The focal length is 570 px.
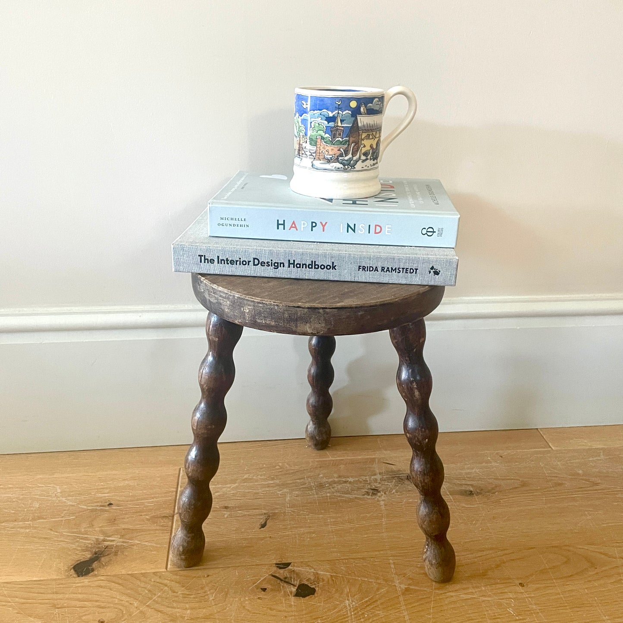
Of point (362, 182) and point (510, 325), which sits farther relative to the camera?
point (510, 325)

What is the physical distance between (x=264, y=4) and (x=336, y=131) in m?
0.24

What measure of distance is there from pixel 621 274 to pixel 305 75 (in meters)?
0.58

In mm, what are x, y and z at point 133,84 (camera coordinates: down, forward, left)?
(-293, 736, 230)

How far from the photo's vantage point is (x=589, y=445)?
931 millimetres

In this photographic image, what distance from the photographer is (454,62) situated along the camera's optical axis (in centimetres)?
75

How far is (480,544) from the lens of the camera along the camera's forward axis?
738 mm

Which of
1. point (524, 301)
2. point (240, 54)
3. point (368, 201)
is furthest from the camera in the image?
point (524, 301)

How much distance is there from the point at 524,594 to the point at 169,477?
50 cm

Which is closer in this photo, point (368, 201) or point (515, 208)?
point (368, 201)

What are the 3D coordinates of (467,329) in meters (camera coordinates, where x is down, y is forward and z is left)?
(0.03, 0.90, -0.25)

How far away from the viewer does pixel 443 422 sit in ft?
3.14

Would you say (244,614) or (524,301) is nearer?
(244,614)

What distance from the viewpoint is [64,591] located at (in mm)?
665

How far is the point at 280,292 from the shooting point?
21.5 inches

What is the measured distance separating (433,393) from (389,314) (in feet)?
1.41

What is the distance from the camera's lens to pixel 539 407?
3.16 feet

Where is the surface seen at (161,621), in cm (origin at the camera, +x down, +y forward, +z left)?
(34, 63, 17)

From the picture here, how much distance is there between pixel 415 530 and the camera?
760mm

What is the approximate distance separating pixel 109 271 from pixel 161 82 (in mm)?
276

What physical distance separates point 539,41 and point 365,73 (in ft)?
0.77

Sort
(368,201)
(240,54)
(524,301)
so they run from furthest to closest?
1. (524,301)
2. (240,54)
3. (368,201)

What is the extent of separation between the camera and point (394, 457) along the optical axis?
899mm
